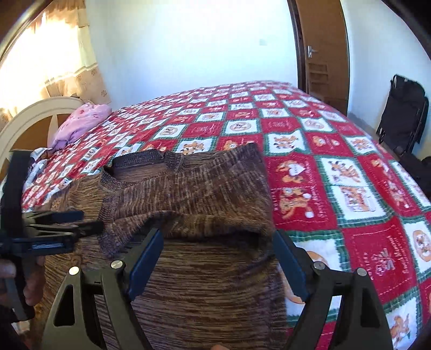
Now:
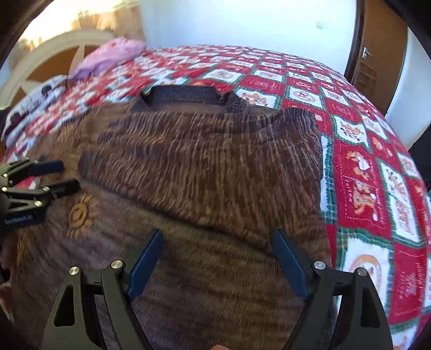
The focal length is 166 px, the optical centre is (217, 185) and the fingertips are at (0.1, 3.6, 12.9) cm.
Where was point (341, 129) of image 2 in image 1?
[275, 144]
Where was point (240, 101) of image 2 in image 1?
[175, 156]
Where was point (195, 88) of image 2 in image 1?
[144, 153]
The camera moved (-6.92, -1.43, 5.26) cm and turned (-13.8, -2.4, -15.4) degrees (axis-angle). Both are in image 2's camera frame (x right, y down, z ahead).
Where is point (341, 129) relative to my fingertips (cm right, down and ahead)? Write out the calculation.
Match in image 1: (275, 144)
Lens distortion: too large to triangulate
Depth ≈ 21.6 cm
Right of the camera ≈ 21.6 cm
Down from the camera ≈ -9.7 cm
From the fingertips = (right, down, depth) − fingertips = (21.6, -9.7, 21.6) − (0.1, 3.6, 12.9) = (21.5, -13.3, 8.7) cm
Would closing now pinch that exact spot? no
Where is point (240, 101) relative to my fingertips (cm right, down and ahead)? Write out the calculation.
Match in image 1: (175, 156)
Lens distortion: too large to triangulate
Depth ≈ 20.8 cm
Right of the camera ≈ 3.2 cm
Down from the camera ≈ -11.6 cm
From the fingertips = (right, down, depth) − fingertips = (3.2, -11.6, 20.8) − (0.1, 3.6, 12.9) = (3.1, -15.2, 7.9) cm
Would closing now pinch that exact spot? no
